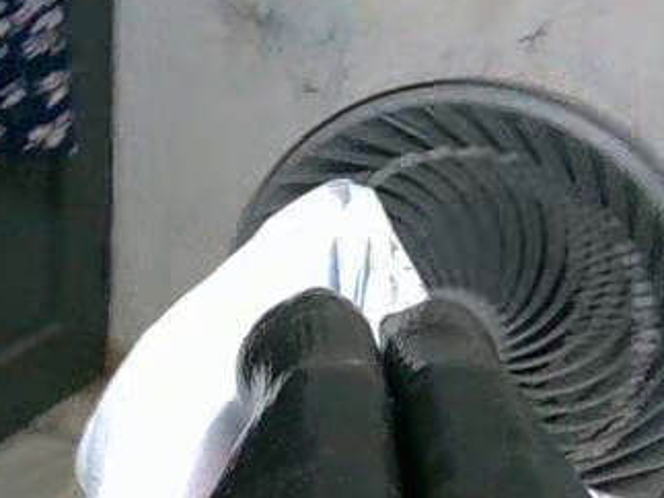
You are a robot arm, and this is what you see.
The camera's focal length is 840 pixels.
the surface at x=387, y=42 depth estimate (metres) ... 1.209
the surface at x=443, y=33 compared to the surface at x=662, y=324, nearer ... surface at x=662, y=324
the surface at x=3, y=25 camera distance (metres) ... 1.068
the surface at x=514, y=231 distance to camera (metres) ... 0.443
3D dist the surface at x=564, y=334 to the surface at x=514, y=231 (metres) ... 0.060
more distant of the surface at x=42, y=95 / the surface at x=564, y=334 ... surface at x=42, y=95
